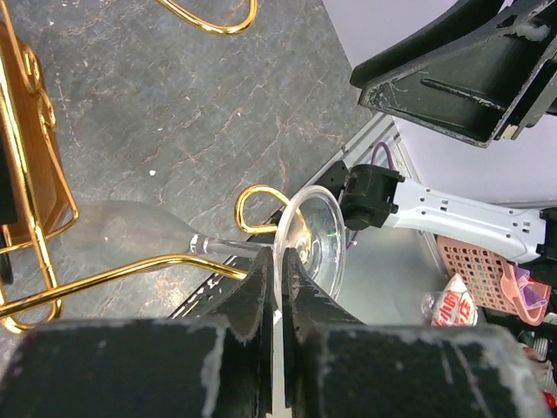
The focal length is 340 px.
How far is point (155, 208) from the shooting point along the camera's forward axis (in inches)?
15.86

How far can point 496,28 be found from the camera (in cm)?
17.4

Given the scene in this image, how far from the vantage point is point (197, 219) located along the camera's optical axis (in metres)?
0.438

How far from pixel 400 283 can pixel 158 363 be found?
0.773 m

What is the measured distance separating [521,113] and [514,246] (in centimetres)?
30.1

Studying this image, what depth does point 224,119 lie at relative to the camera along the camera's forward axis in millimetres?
473

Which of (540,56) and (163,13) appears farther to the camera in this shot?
(163,13)

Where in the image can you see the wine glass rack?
(113, 274)

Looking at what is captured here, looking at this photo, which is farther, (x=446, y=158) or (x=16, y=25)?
(x=446, y=158)

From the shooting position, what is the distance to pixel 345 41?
0.676 meters

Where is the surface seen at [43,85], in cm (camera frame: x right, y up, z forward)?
(-24.0, 12.2, 33.4)

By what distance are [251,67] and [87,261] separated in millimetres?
347

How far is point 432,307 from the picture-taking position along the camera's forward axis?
32.24 inches

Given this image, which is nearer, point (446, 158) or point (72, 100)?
point (72, 100)

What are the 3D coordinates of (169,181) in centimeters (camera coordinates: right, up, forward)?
(-14.1, 3.3, 41.6)

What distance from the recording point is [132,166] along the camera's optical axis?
0.388 meters

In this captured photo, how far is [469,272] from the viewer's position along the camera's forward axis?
32.28 inches

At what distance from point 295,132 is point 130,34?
271mm
